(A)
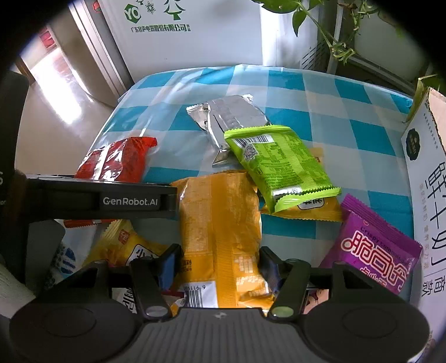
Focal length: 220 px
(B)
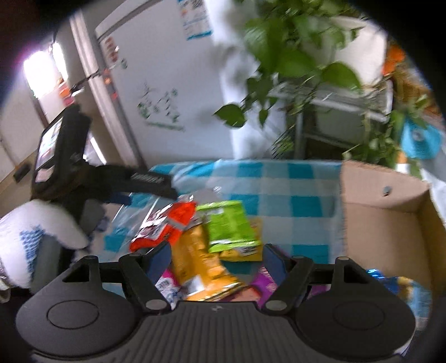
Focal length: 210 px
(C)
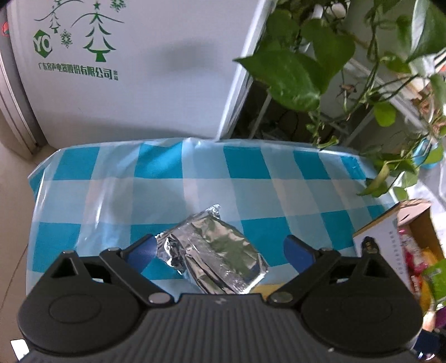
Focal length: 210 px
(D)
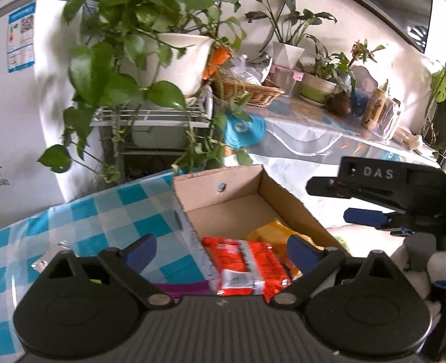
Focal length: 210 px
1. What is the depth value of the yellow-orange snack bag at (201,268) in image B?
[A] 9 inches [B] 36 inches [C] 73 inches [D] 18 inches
A
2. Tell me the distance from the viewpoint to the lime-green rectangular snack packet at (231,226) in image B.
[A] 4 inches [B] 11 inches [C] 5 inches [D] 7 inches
B
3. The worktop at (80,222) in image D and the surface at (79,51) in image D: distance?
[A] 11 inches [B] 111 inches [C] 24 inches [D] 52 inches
A
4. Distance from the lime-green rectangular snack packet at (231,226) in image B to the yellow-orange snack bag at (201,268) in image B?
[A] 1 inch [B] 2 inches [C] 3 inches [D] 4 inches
C
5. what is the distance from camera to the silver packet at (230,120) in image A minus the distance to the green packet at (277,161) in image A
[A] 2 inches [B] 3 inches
A
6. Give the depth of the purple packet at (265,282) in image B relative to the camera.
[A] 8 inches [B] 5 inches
A
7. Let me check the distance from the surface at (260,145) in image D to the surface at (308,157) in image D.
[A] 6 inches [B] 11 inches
A
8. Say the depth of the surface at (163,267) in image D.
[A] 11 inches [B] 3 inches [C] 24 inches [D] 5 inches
A
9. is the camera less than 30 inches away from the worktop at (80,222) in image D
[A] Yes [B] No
A
